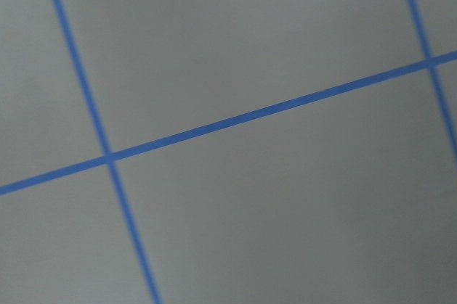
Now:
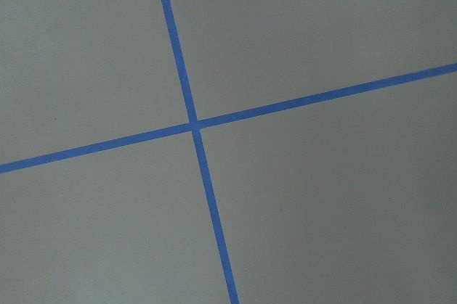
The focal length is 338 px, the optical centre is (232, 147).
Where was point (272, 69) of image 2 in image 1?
[181, 97]
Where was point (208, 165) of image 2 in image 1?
[125, 196]
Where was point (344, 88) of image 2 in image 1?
[252, 111]
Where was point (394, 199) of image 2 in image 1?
[311, 216]
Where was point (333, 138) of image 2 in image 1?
[246, 161]
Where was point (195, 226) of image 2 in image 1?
[117, 257]
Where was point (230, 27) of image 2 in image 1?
[136, 60]
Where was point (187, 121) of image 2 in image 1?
[101, 154]
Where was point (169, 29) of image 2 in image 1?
[76, 66]
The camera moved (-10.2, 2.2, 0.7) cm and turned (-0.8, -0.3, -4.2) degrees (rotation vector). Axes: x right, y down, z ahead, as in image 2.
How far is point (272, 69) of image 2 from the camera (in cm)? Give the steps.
Same point in image 1: (181, 97)
Lens distortion: small
Corrected for the turn = (181, 97) rotated by (0.8, 0.3, 4.2) degrees = (187, 89)
Shift in x = 187 - 272 = -85 px
Pixels from centre = 187 - 232 = -45 px
Depth = (focal length * move right - pixels from centre * move ahead) / shift = (338 * (-10.2) - (-45) * 0.7) / (-85) = (-3447.6 - (-31.5)) / (-85) = -3416.1 / (-85) = 40.2 cm
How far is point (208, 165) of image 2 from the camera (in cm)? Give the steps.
Same point in image 1: (125, 196)
Lens distortion: small
Corrected for the turn = (125, 196) rotated by (0.8, 0.3, 4.2) degrees = (124, 183)
Shift in x = 124 - 208 = -84 px
Pixels from centre = 124 - 232 = -108 px
Depth = (focal length * move right - pixels from centre * move ahead) / shift = (338 * (-10.2) - (-108) * 0.7) / (-84) = (-3447.6 - (-75.6)) / (-84) = -3372 / (-84) = 40.1 cm
